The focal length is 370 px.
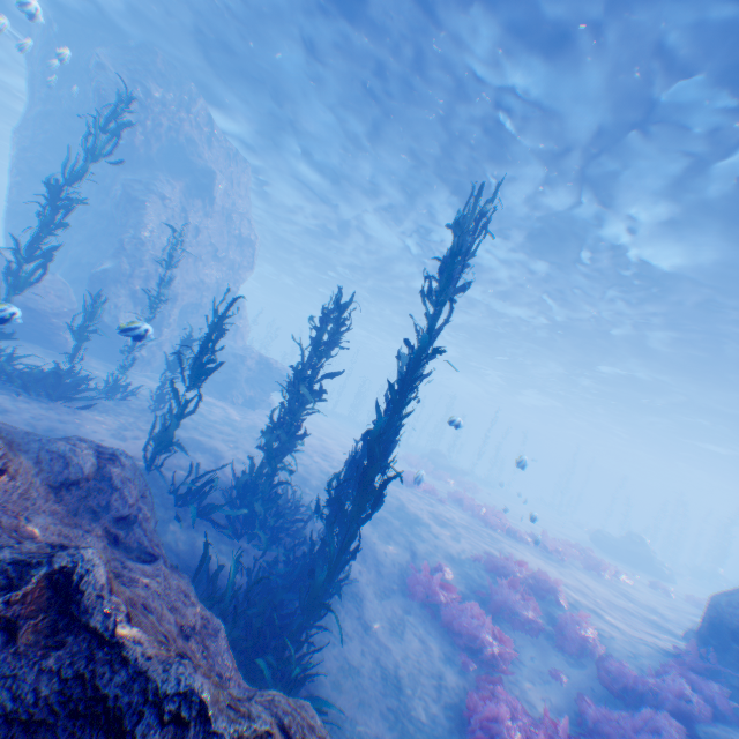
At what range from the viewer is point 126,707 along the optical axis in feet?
6.64

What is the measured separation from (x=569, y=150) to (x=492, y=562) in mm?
13152

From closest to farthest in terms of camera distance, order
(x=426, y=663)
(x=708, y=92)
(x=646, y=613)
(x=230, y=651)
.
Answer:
(x=230, y=651), (x=426, y=663), (x=708, y=92), (x=646, y=613)

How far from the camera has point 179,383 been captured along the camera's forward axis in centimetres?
1870

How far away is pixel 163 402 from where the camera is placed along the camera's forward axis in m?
11.6

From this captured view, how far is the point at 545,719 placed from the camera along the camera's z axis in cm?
677

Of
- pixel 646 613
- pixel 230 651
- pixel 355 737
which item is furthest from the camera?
pixel 646 613

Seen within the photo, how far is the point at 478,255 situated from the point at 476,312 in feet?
29.0

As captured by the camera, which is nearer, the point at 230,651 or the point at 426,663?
the point at 230,651

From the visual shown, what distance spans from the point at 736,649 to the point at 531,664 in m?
4.32

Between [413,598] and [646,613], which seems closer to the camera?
[413,598]

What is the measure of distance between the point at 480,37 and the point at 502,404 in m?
63.8

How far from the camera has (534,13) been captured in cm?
859

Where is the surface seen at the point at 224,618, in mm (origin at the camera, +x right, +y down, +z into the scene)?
(-2224, 3820, 5672)

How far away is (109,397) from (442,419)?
39.0m

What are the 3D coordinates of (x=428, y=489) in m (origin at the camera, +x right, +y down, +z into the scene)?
(3.01, 6.04, 18.69)

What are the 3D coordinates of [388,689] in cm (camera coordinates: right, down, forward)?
(33, 552, 637)

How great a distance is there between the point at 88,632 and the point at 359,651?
19.8 ft

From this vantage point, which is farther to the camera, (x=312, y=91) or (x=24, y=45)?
(x=312, y=91)

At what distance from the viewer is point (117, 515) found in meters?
4.62

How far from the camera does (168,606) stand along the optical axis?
3.79 metres

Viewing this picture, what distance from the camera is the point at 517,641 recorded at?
29.7 ft

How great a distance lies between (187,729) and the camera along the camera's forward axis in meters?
2.00
